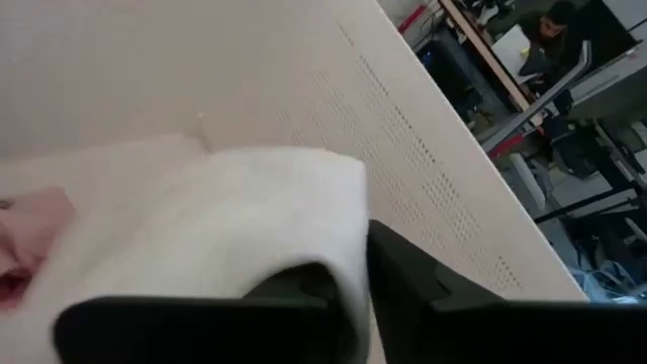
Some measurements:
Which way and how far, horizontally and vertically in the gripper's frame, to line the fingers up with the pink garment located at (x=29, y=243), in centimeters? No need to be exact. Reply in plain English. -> Aligning the claw with the pink garment located at (x=29, y=243) in gripper coordinates takes 19 centimeters to the left and 5 centimeters down.
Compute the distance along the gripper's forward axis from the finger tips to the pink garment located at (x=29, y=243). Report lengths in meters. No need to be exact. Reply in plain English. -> Along where the gripper points, the separation between its tips and the pink garment located at (x=29, y=243) is 0.08 meters.
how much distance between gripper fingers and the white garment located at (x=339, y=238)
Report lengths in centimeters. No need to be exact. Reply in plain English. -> Measured at the fingertips, my distance to the white garment located at (x=339, y=238) is 3 centimeters.
